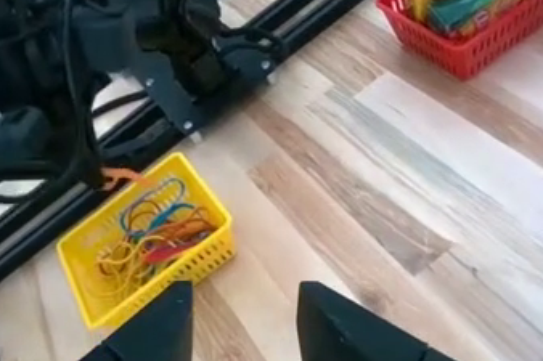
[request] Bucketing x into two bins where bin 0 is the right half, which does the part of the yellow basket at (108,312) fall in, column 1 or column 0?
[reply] column 1
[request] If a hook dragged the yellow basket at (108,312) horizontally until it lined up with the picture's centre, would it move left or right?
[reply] right
